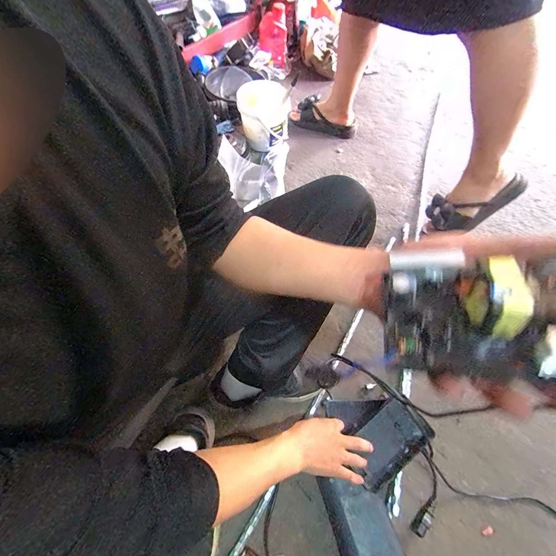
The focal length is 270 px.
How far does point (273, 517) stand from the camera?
516mm

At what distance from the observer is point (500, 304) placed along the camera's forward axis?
15.2cm

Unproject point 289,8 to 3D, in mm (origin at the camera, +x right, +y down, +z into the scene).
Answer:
(47, -1110, 1131)

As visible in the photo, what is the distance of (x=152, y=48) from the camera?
19.1 cm

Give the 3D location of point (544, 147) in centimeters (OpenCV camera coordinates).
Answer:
(100.7, -49.4, 103.9)

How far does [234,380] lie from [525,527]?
0.614 m

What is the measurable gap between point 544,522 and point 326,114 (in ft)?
3.896

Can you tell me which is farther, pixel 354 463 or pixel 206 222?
pixel 354 463

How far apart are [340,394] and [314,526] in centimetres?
24.0

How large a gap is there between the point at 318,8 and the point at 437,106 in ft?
2.489

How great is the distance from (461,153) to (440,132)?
0.180 m

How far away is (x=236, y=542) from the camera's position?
0.497m

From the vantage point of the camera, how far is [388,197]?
87.4 centimetres

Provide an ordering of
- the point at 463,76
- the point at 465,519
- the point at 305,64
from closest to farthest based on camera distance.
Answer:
the point at 465,519 → the point at 463,76 → the point at 305,64

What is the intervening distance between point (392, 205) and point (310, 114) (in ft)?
1.489

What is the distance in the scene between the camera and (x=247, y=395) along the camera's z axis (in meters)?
0.524

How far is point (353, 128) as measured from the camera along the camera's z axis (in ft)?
3.221

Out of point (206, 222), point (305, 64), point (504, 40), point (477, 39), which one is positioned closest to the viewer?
point (206, 222)

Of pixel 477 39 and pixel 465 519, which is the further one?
pixel 465 519

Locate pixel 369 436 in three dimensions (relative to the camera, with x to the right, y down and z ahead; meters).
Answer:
(0.177, 0.307, 0.532)

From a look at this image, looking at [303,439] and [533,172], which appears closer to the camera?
[303,439]

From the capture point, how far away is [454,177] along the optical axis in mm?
897

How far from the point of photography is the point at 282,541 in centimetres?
50.3
